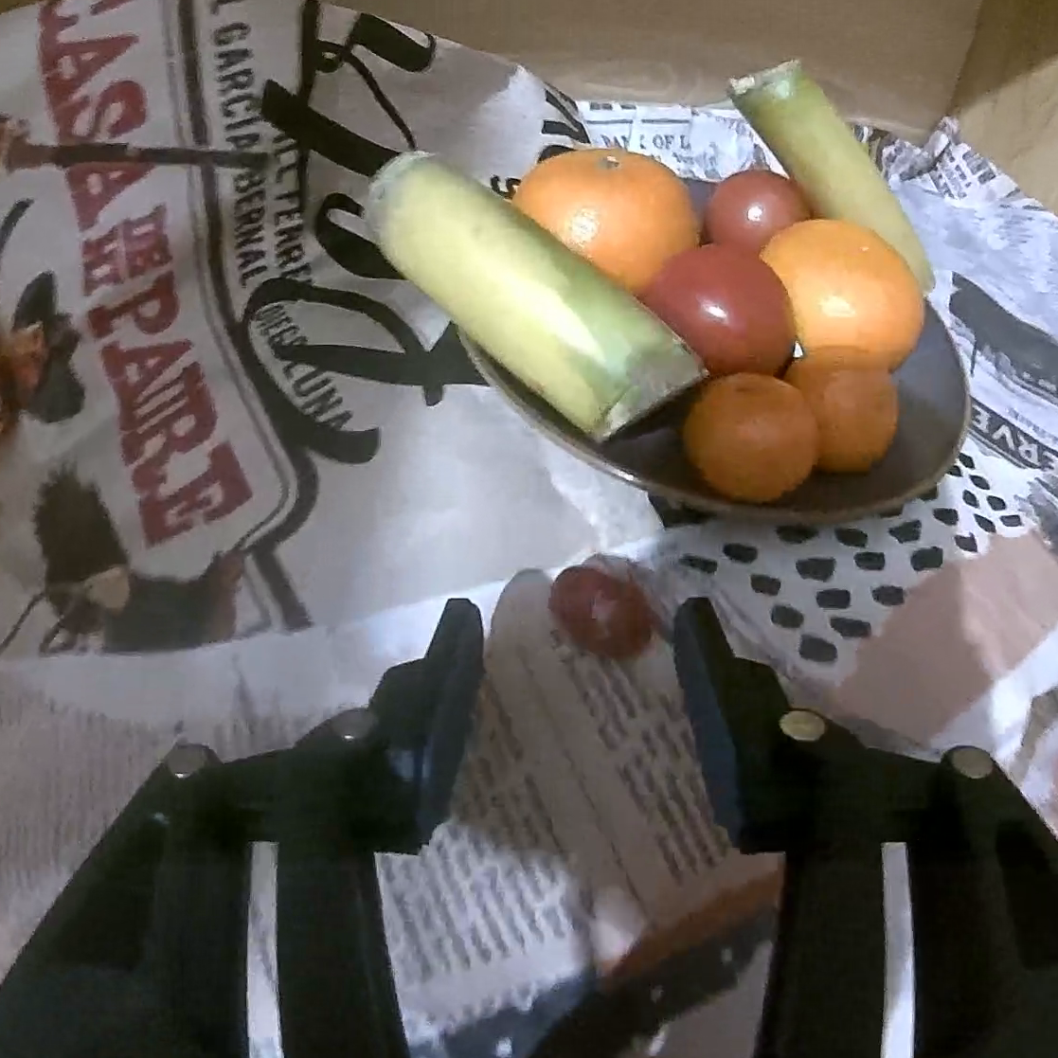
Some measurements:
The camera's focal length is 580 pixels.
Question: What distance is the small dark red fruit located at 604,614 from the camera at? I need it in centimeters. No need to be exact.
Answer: About 13 centimeters

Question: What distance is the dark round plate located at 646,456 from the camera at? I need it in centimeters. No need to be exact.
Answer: About 15 centimeters

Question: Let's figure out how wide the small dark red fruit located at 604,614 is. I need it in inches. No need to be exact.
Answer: About 1 inch

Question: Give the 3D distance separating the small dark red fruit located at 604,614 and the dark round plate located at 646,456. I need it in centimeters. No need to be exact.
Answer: About 4 centimeters

